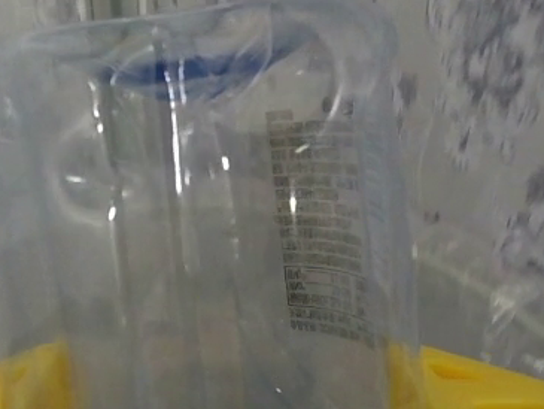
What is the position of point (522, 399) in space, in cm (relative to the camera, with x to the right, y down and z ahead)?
(3.0, 2.4, 7.6)

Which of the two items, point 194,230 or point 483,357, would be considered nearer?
point 194,230

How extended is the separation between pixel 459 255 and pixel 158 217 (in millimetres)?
172

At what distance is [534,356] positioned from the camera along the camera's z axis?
210mm

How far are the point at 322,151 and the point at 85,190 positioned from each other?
0.106ft

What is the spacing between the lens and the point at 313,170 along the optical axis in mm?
79

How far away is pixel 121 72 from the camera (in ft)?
0.255

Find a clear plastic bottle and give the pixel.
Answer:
[194, 244]

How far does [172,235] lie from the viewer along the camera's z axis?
75 millimetres

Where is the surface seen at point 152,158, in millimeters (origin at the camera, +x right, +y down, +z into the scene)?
(-16, -6, 78)

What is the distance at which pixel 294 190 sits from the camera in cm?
7.8

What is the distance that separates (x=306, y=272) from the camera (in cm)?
7.5

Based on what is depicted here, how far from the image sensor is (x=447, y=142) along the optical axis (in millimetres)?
211

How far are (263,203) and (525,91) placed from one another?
0.429ft

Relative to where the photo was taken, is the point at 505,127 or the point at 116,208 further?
the point at 505,127

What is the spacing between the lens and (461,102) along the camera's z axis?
0.657 ft

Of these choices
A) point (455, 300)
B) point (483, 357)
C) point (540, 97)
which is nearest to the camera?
point (540, 97)
